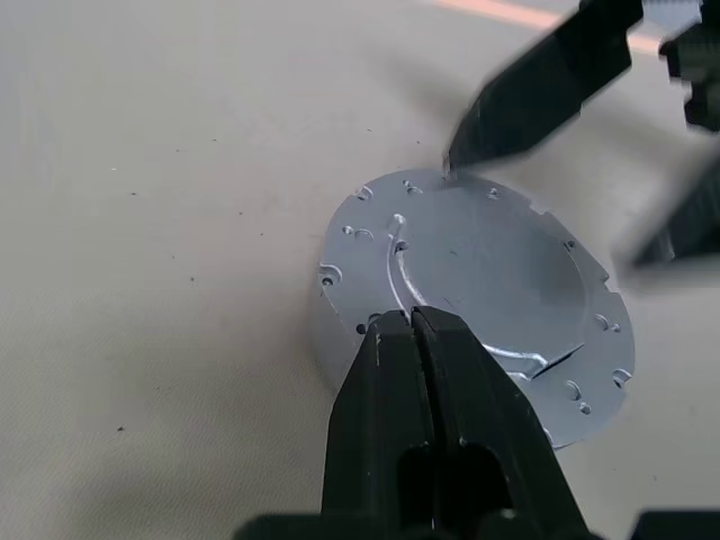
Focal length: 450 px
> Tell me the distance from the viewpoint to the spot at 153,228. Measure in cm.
14 cm from the camera.
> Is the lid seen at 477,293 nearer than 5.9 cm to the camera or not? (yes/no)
no
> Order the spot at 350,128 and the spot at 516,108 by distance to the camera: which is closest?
It's the spot at 516,108.
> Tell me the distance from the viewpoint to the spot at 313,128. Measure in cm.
That's 20 cm.
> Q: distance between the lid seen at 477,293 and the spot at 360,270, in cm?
roughly 4 cm
